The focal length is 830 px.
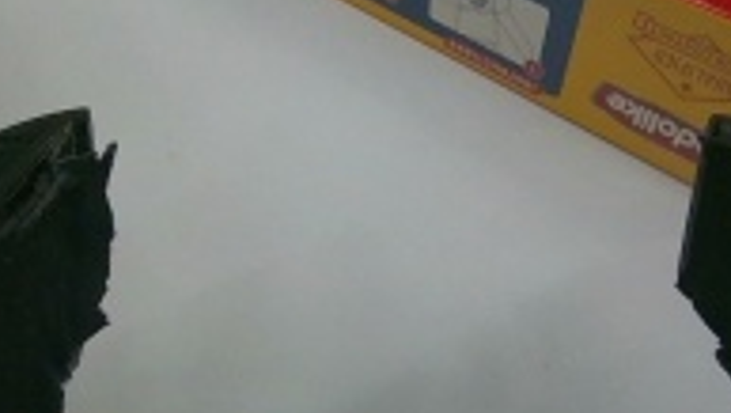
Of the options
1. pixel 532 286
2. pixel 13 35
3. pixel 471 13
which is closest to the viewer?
pixel 532 286

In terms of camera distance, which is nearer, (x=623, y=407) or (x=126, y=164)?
(x=623, y=407)

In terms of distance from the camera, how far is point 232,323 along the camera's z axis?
19.3 cm

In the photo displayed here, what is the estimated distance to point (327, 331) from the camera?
7.56 inches

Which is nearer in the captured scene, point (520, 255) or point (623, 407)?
point (623, 407)

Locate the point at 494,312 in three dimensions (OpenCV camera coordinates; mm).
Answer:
(30, 24, 197)

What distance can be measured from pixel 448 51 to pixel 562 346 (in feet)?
0.321

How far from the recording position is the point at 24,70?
0.243 meters

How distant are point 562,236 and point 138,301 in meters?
0.105

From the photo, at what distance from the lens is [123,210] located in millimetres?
212

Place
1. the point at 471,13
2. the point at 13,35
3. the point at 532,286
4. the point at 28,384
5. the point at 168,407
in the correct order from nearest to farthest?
the point at 28,384 < the point at 168,407 < the point at 532,286 < the point at 471,13 < the point at 13,35

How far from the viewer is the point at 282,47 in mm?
252

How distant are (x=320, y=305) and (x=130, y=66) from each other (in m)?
0.102

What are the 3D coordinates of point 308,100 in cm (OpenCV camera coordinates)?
(-1.7, -3.1, 23.8)

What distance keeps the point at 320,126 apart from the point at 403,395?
8.2 centimetres

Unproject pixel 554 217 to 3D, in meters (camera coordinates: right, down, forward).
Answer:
(0.048, 0.003, 0.214)

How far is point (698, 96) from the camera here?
200 mm

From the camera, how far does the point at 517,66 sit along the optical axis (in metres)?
0.233

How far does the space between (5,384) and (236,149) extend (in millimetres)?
155

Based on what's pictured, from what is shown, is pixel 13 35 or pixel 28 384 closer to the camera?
pixel 28 384

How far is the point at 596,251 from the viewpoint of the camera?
20.8cm

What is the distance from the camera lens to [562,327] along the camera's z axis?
19.4cm

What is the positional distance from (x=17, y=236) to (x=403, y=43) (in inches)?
7.54
